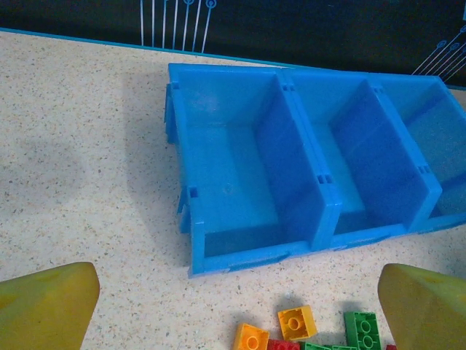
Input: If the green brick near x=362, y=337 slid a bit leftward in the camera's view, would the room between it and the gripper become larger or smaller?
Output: smaller
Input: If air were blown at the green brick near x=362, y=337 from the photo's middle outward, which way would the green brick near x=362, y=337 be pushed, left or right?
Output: right
